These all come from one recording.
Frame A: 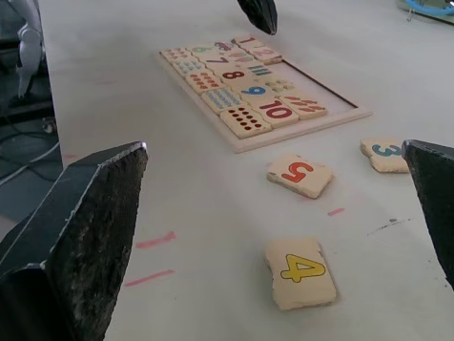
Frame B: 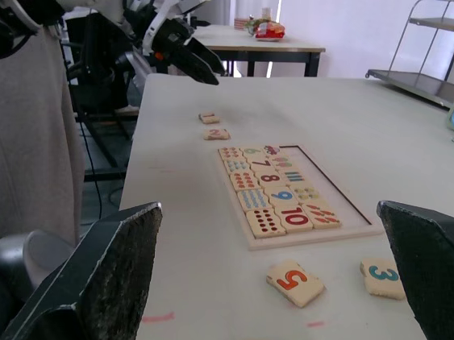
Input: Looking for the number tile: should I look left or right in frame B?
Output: Right
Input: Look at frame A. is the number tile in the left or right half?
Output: Right
